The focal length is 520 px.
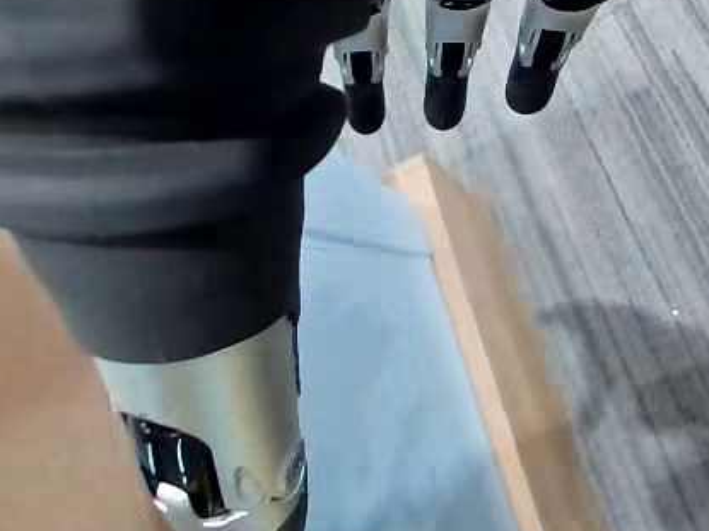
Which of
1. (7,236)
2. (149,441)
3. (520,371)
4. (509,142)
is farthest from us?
(509,142)

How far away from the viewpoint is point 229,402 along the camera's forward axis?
6.9 centimetres

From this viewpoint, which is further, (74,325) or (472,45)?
(472,45)

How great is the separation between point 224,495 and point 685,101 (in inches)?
26.03

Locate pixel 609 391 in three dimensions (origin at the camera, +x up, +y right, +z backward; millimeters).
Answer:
(-136, 276, -559)

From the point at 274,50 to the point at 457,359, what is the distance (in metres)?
0.45

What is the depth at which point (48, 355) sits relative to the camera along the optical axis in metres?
0.18

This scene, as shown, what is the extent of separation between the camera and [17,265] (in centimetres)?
18.7

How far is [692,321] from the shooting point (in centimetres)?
52.8

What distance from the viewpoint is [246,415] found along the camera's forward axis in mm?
71

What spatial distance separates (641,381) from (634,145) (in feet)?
0.87

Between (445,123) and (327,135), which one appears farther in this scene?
(445,123)

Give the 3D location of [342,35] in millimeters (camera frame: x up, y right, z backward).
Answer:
(27, -1, -59)

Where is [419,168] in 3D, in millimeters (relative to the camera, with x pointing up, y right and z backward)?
(109, 73, -566)

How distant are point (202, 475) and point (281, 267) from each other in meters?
0.03

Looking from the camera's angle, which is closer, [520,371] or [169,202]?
[169,202]

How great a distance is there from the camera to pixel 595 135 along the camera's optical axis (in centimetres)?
60.5

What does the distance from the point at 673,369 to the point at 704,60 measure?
13.61 inches

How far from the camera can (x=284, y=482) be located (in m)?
0.08

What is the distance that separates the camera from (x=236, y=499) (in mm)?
76

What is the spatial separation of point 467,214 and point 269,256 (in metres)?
0.56

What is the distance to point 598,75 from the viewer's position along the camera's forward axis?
0.61 meters

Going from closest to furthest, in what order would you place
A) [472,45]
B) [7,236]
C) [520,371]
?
[472,45] < [7,236] < [520,371]
